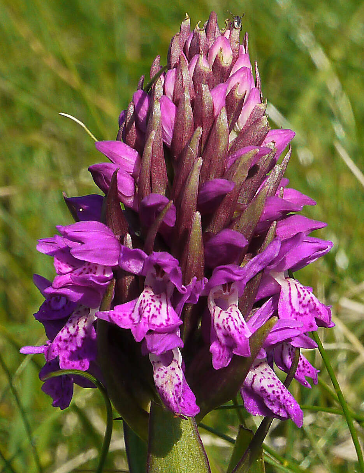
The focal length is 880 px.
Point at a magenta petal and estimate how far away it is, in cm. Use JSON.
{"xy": [227, 327], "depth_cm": 14.4}
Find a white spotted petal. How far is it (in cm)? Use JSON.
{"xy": [269, 395], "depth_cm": 15.1}
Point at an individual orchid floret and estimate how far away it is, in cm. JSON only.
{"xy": [151, 295], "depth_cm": 14.7}
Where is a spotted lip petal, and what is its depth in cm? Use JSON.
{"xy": [145, 315], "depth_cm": 14.3}
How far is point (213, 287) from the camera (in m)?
0.15
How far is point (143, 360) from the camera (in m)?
0.15
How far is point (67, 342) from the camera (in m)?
0.15
